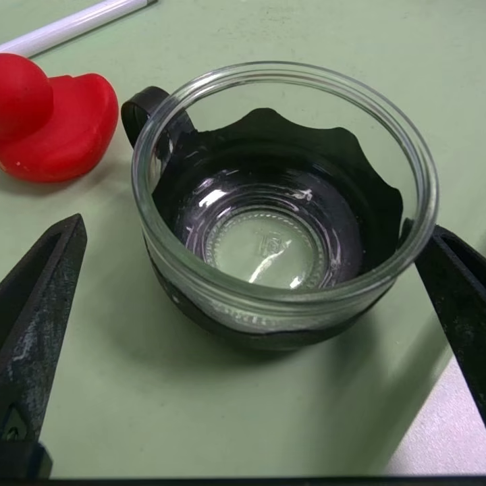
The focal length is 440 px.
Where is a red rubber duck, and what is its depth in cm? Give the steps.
Position in the image: (45, 117)
Opposite edges: (21, 178), (46, 76)
Size in the image = sqrt((46 - 21)^2 + (178 - 76)^2) = 105 px
Physical size: about 3.6 cm
Depth = focal length * physical size / size in the image = 440 * 3.6 / 105 = 15.1 cm
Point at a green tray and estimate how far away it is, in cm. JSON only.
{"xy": [175, 406], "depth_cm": 12.5}
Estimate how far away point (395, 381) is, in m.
0.13
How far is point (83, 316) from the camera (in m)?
0.14
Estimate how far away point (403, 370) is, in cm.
13.1
